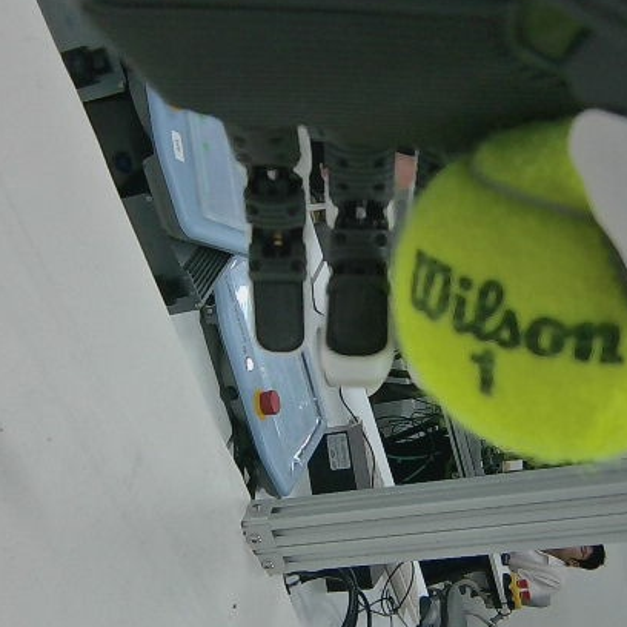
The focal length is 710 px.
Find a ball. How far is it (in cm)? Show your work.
Pixel: (521, 334)
Edges: (455, 162), (578, 462)
Apparent size = √((578 − 455)² + (462 − 162)²) = 324 px
Actual size ≈ 4.8 cm
Depth = focal length × actual size ÷ apparent size = 710 × 4.8 ÷ 324 = 10.5 cm
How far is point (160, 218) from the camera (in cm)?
61.6
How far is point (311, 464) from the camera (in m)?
1.063
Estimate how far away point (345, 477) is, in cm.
104.1
